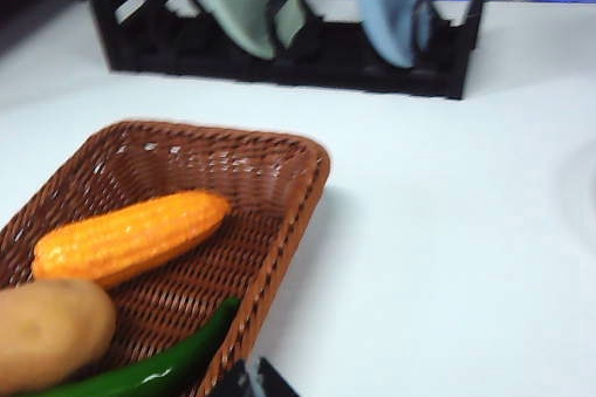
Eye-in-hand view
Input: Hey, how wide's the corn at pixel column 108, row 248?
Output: My estimate is 4.5 cm.
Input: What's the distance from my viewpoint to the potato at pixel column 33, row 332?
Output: It's about 28.2 cm away.
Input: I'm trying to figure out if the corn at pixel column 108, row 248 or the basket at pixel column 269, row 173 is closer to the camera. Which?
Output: the corn
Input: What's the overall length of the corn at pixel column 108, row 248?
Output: 13.8 cm.
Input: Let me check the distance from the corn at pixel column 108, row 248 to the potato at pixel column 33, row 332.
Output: Somewhere around 8.0 cm.
